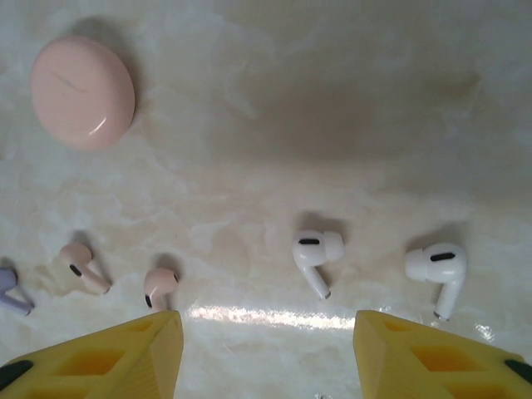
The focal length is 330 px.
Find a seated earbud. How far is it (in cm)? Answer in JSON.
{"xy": [75, 255], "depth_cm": 17.2}
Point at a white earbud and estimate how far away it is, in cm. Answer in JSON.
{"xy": [440, 263], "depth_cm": 12.2}
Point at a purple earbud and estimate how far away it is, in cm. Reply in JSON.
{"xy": [8, 274], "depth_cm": 19.5}
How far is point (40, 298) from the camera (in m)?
0.198
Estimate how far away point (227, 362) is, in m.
0.172
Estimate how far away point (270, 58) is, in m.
0.135
